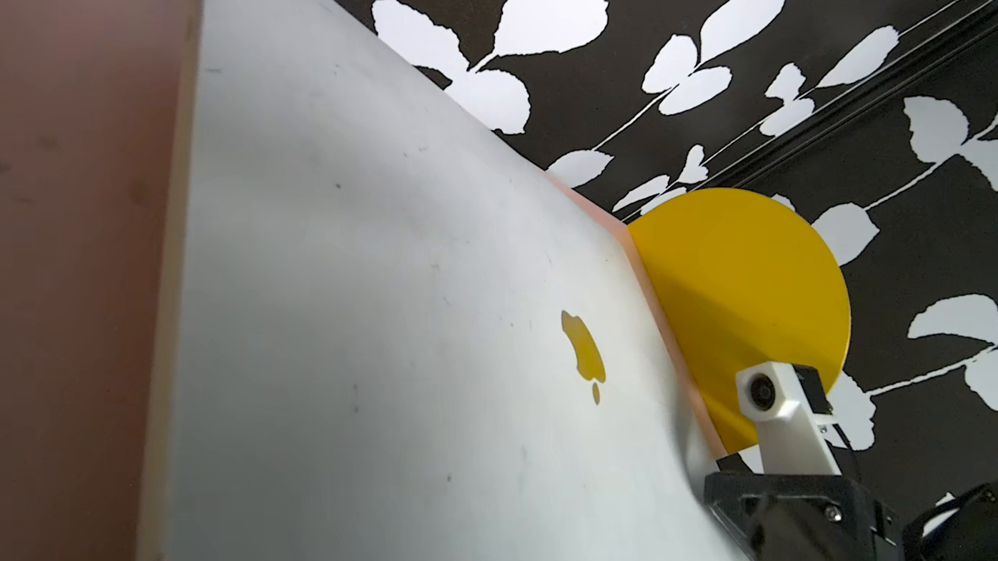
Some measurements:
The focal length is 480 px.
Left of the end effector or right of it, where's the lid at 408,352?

To grasp the lid at 408,352, the jaws have to slide left.

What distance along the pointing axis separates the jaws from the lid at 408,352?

Counting only the direction the gripper points, the lid at 408,352 is ahead of the jaw tips by 0.036 m.

